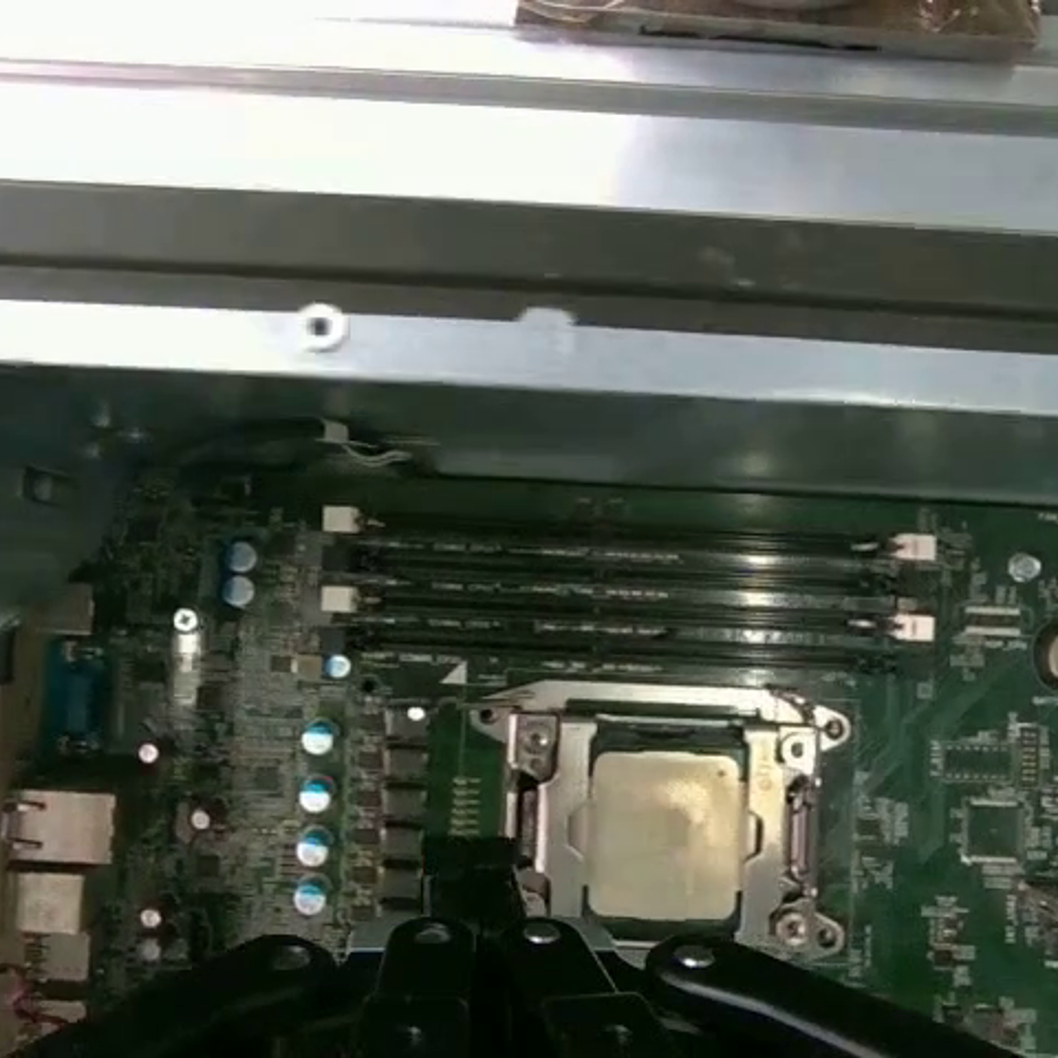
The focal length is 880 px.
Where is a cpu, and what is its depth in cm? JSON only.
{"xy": [666, 821], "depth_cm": 22.6}
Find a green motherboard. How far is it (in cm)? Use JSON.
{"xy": [995, 748], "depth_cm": 23.6}
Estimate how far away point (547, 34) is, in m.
0.27
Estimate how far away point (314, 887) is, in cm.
22.5
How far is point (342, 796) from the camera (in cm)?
23.3
